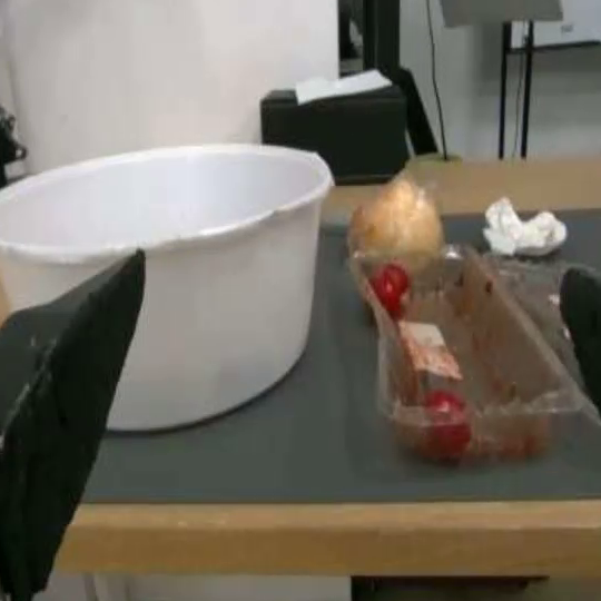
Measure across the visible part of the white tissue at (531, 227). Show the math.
Physical span ≈ 7.8 cm
Endpoints: (485, 227), (565, 227)
Span in the image = 565 − 485 = 80 px
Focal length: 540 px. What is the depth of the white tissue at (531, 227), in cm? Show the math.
Depth = focal length × physical span / span in the image = 540 × 7.8 / 80 = 52.6 cm
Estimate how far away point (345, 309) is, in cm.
44.1
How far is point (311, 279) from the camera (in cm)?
36.2
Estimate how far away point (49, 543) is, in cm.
9.2
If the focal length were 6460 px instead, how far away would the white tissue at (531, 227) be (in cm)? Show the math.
Depth = focal length × physical span / span in the image = 6460 × 7.8 / 80 = 629.9 cm
